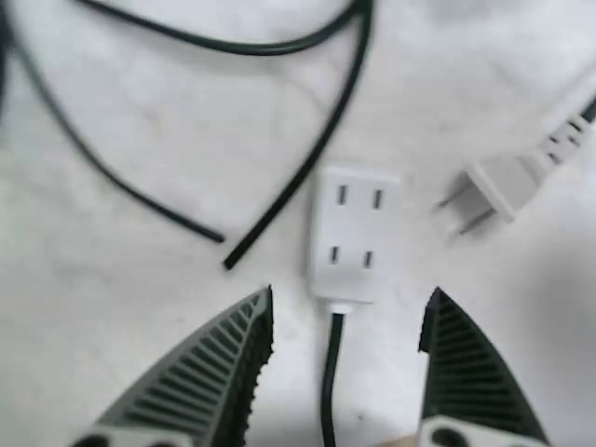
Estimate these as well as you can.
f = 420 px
Question: Point (177, 70): less than 0.19 m from camera?
Answer: yes

Question: Say how far the white outlet block seen at (356, 234) is from the loose white two-prong plug seen at (494, 191).
Answer: 0.049 m

Question: is the loose white two-prong plug seen at (494, 191) closer than 0.22 m to the camera
Answer: yes

Question: Checking: how far is point (575, 27) from point (177, 70)?
Answer: 0.137 m

Question: Point (462, 205) or point (320, 377): which one is nearer the camera?
Answer: point (462, 205)

Question: Check whether the distance from the camera to the white outlet block seen at (356, 234) exceeds 0.3 m.
Answer: no

Question: Give me the depth of point (294, 289).
Answer: 0.173 m

Question: how far apart point (462, 205) and point (320, 377)
Answer: 0.094 m

